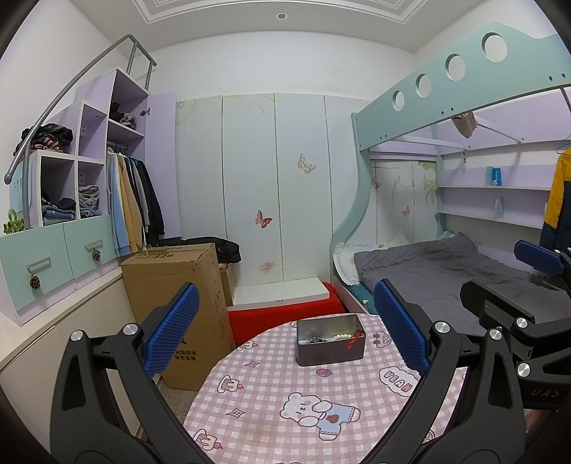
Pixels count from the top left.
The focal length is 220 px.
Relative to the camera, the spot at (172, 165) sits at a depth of 1.39 m.
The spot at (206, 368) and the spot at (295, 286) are 0.85 m apart.
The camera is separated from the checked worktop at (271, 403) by 0.29 m.
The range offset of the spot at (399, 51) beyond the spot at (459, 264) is 0.46 m.
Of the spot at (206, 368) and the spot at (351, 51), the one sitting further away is the spot at (351, 51).
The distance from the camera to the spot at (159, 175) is 1.36 m.
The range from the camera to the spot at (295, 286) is 1.54 m.
